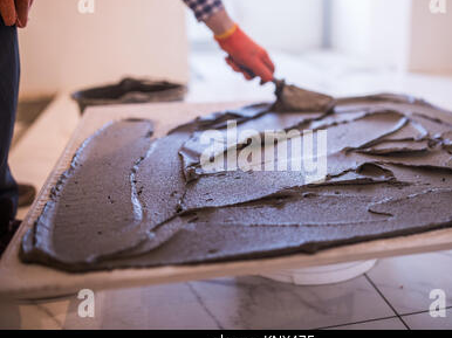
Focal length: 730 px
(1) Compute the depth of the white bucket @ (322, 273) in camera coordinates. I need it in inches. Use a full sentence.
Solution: From the lens, the white bucket @ (322, 273) is about 65.9 in away.
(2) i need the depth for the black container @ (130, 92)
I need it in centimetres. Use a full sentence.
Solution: Seen from the camera, the black container @ (130, 92) lies at a depth of 253.4 cm.
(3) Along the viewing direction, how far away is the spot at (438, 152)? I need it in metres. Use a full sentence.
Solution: From the lens, the spot at (438, 152) is about 1.652 m away.
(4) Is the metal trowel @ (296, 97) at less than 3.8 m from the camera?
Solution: Yes
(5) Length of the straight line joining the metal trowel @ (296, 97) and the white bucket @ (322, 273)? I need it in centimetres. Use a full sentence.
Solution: As the crow flies, the metal trowel @ (296, 97) to the white bucket @ (322, 273) is 53.7 cm.
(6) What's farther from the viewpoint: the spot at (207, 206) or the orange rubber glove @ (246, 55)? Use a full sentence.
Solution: Between the orange rubber glove @ (246, 55) and the spot at (207, 206), the one that lies farther from the camera is the orange rubber glove @ (246, 55).
